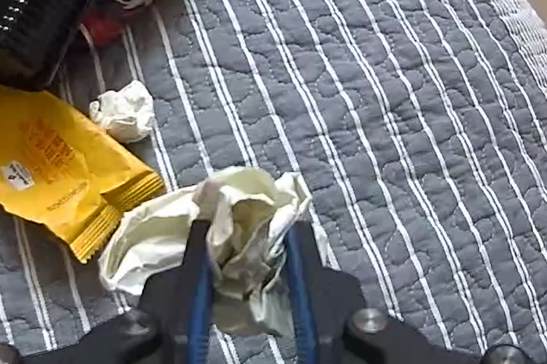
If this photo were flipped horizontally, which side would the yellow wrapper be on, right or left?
Right

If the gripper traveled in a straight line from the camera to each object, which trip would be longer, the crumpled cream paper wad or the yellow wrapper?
The yellow wrapper

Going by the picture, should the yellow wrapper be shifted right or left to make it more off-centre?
Left

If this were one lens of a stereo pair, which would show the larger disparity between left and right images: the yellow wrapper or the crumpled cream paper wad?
The crumpled cream paper wad

